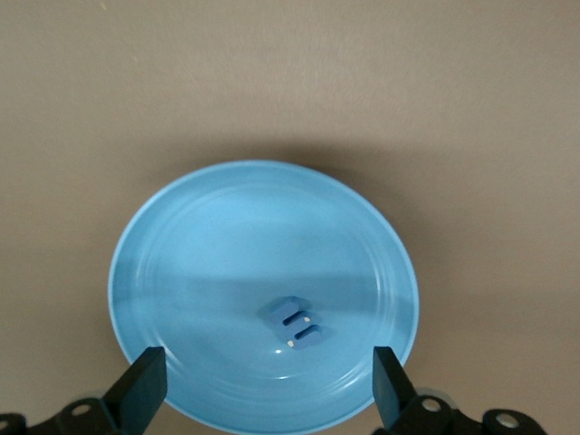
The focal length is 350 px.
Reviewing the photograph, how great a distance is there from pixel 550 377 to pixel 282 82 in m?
0.289

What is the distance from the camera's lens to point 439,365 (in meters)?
0.263

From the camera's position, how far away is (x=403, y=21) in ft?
0.651

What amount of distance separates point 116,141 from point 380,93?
0.167 m

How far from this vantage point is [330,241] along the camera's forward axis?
22.9 centimetres

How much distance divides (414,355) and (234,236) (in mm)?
161

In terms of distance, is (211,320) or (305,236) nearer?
(305,236)

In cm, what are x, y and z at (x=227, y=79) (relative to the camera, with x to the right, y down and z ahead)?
(-3.9, -8.5, 21.0)

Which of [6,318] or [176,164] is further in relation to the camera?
[6,318]

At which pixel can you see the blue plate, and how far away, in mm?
[207,236], 231 mm

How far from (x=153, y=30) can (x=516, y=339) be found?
31.9cm

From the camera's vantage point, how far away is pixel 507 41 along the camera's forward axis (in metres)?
0.200

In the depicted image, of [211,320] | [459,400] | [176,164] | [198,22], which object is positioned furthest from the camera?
[459,400]

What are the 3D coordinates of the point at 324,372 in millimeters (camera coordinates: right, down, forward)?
(23, 110, 255)

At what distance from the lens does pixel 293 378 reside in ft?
0.849

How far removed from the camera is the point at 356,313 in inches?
9.55

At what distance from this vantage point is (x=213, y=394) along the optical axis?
25.7 cm

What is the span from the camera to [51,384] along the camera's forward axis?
0.276 meters
